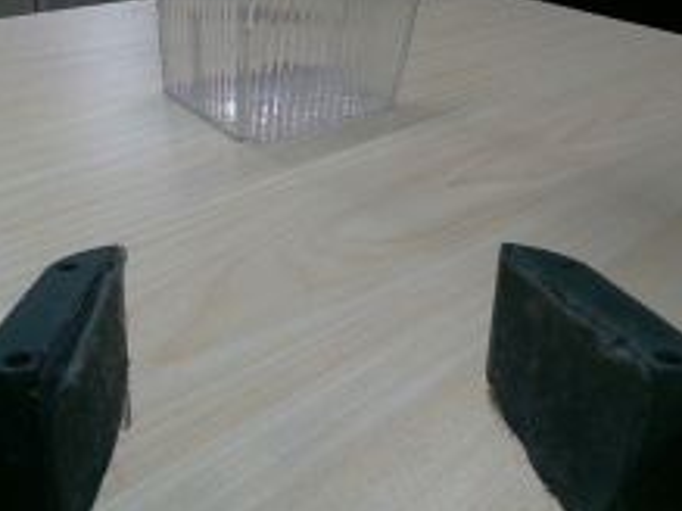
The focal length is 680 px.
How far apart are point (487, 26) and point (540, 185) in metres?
0.262

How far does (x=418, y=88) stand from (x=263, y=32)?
13.7 centimetres

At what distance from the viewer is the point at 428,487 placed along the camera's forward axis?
0.161 metres

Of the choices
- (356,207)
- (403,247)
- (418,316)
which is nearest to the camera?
(418,316)

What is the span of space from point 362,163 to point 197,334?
134mm

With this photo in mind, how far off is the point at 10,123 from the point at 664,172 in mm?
303

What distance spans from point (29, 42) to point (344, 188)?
25.1 cm

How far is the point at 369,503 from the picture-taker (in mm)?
156

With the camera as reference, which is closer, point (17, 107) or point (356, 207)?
point (356, 207)

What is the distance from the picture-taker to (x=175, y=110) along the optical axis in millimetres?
330

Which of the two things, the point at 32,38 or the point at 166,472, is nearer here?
the point at 166,472

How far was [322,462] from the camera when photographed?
16.3 cm

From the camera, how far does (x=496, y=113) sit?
36.8cm

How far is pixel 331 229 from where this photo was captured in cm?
25.2

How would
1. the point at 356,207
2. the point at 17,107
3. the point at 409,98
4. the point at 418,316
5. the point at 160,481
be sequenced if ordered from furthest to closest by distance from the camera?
the point at 409,98 → the point at 17,107 → the point at 356,207 → the point at 418,316 → the point at 160,481

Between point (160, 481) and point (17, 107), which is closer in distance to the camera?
point (160, 481)

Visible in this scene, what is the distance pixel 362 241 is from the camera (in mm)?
247

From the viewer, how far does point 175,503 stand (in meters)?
0.147

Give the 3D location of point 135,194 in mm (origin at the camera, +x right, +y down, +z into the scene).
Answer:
(-80, -24, 256)

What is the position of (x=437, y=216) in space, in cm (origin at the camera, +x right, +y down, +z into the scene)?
(3.6, -1.5, 26.9)

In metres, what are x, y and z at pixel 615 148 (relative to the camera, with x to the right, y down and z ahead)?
(0.132, -0.052, 0.346)

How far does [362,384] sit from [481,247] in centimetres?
8.9

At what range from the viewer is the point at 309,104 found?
0.314 metres
